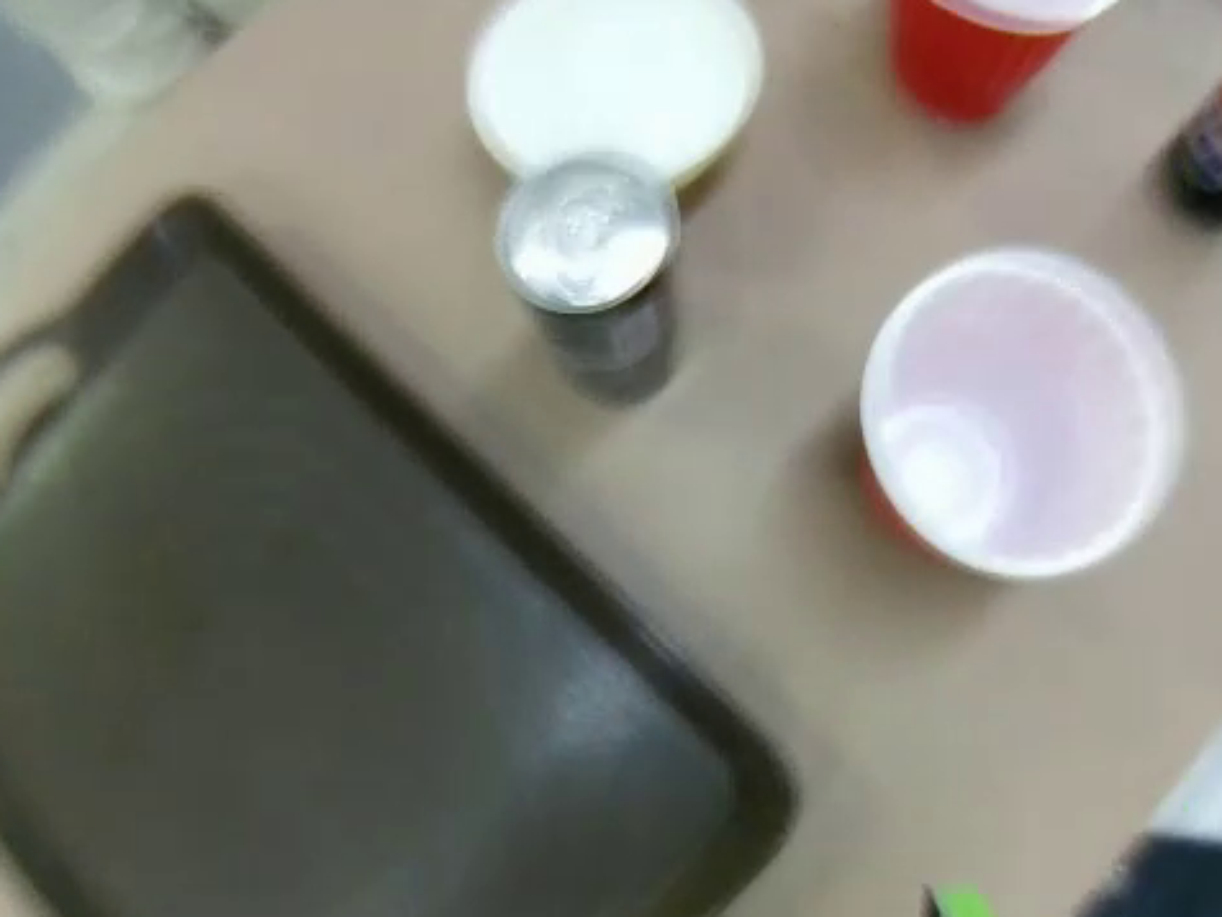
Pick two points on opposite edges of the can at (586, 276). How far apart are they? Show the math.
Real span ≈ 4.8 cm
Edge pixels: (507, 273), (669, 281)
Apparent span = √((669 - 507)² + (281 - 273)²) = 162 px
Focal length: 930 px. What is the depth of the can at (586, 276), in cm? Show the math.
Depth = focal length × real span / apparent span = 930 × 4.8 / 162 = 27.6 cm
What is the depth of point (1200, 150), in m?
0.323
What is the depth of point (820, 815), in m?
0.358
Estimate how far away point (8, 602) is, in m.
0.377
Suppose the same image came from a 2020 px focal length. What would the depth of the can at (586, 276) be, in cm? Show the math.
Depth = focal length × real span / apparent span = 2020 × 4.8 / 162 = 59.9 cm
